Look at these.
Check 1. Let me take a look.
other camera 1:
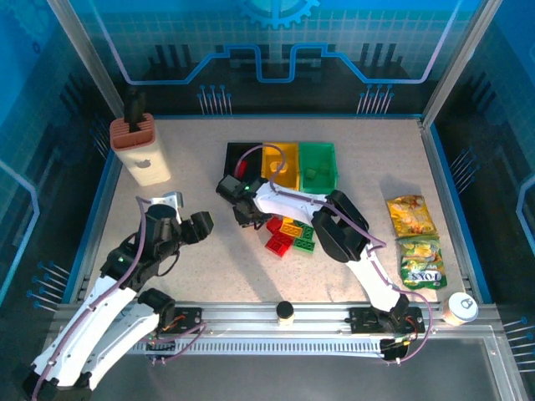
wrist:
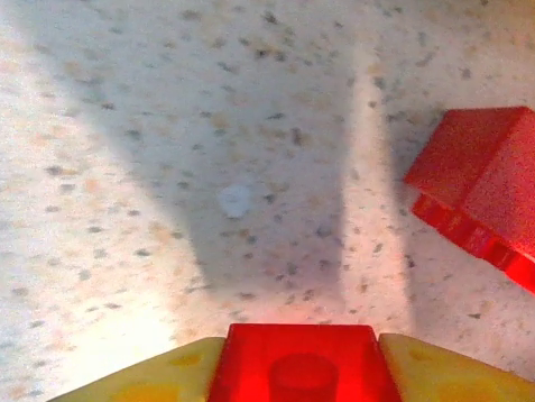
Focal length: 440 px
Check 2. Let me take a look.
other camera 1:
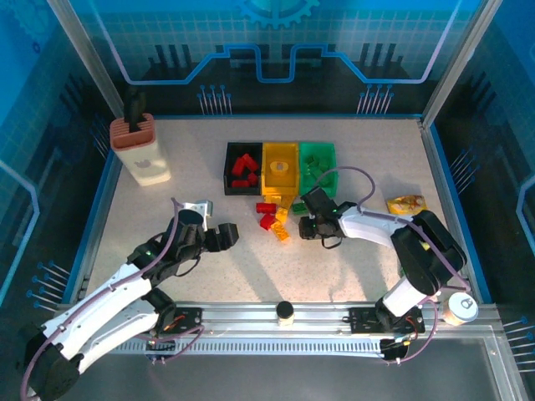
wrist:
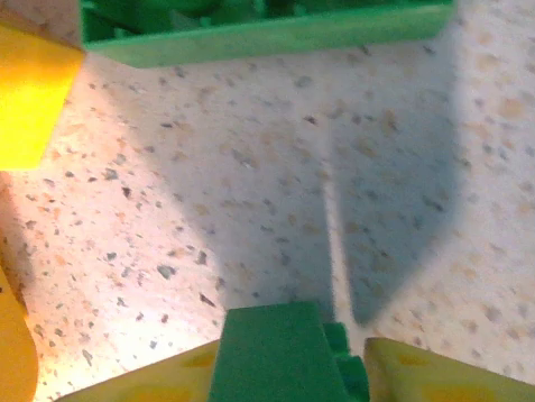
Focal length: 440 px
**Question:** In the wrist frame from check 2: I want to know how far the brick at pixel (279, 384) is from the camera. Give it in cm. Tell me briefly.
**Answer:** About 6.4 cm from the camera.

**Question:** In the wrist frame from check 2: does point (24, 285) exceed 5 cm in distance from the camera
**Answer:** Yes

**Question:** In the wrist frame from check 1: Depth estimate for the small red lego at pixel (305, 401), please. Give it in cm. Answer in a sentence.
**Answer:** The small red lego at pixel (305, 401) sits about 6.9 cm away.

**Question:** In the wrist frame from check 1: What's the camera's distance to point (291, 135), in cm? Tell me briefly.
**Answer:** Roughly 9.6 cm.

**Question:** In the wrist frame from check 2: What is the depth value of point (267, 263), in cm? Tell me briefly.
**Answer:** 10.0 cm from the camera.

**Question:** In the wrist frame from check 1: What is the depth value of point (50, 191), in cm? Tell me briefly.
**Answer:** About 10.0 cm from the camera.

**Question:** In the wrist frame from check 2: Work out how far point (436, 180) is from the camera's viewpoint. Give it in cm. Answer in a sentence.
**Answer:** The camera is 8.9 cm from point (436, 180).

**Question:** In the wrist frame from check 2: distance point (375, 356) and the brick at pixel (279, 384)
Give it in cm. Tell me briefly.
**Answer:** Best guess: 2.3 cm.

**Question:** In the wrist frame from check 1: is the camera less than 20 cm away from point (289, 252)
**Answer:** Yes

